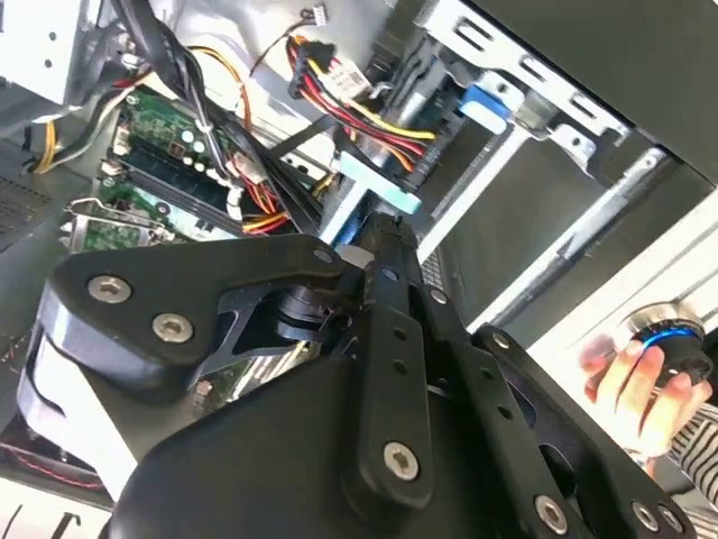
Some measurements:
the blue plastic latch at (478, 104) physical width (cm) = 1.0
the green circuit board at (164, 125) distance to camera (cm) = 31.4
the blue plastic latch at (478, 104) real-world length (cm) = 1.8
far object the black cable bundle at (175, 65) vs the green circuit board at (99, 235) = green circuit board
